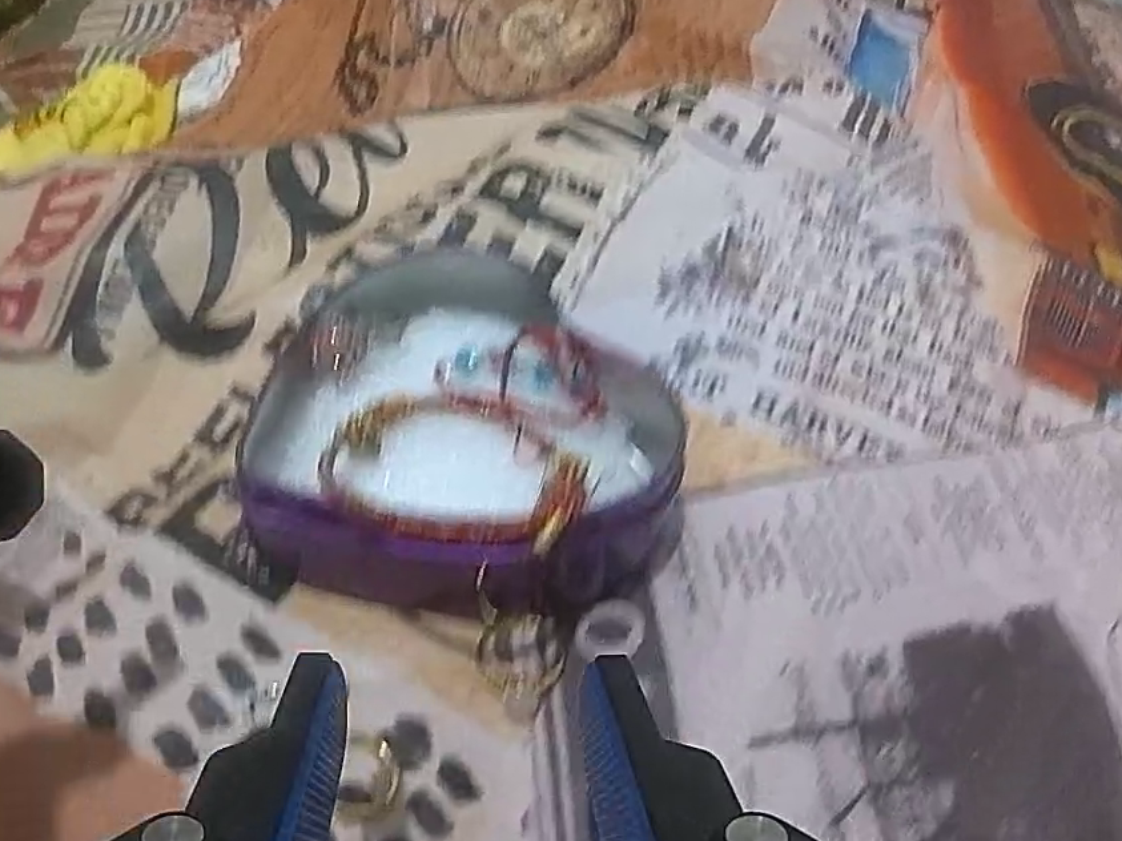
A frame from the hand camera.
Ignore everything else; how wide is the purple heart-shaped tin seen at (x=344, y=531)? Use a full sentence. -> In reality, the purple heart-shaped tin seen at (x=344, y=531) is 0.098 metres wide.
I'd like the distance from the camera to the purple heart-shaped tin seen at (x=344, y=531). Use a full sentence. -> The purple heart-shaped tin seen at (x=344, y=531) sits 0.169 metres from the camera.
